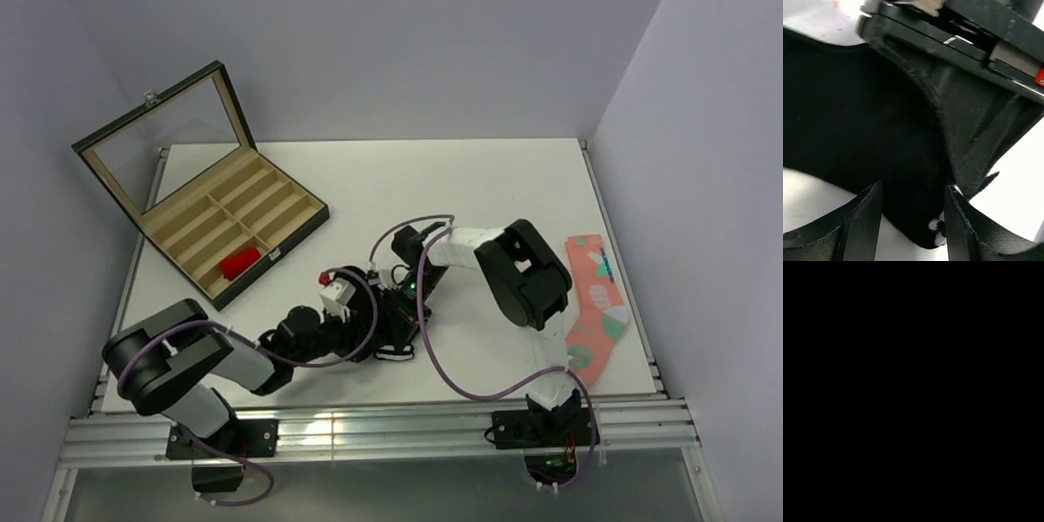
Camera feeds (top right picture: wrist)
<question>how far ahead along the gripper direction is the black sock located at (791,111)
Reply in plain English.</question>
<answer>The black sock located at (791,111): 29 mm.</answer>
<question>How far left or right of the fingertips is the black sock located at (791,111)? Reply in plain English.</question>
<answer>Roughly 67 mm to the left.</answer>
